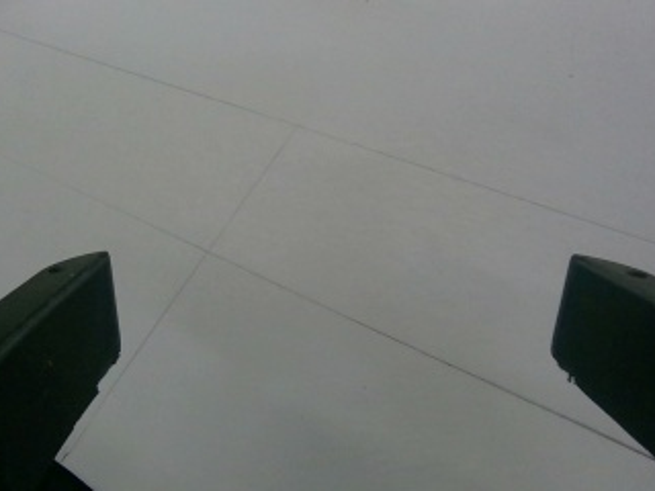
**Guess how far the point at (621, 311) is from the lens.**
8.1 centimetres.

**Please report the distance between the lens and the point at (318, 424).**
17.6 centimetres.

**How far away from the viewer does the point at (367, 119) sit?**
25.6 centimetres.

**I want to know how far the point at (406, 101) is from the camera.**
26.2 centimetres.

